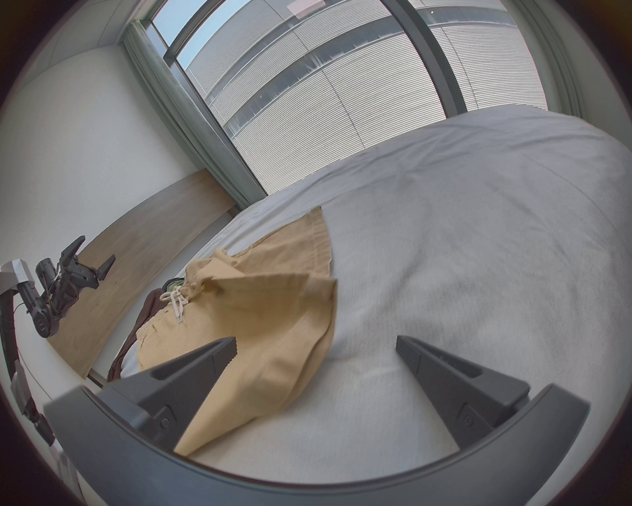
<question>I'm trying to figure out if the point at x=431, y=264 or the point at x=284, y=96 is closer to the camera. Which?</question>
<answer>the point at x=431, y=264</answer>
<question>I'm trying to figure out if the point at x=378, y=368 or the point at x=379, y=154 is closer to the camera. Which?</question>
<answer>the point at x=378, y=368</answer>
<question>I'm trying to figure out if the point at x=297, y=262 or the point at x=198, y=221 is closer to the camera. Which?</question>
<answer>the point at x=297, y=262</answer>
<question>Please estimate how far the point at x=297, y=262 lies from the point at x=378, y=368.</question>
<answer>approx. 0.159 m</answer>
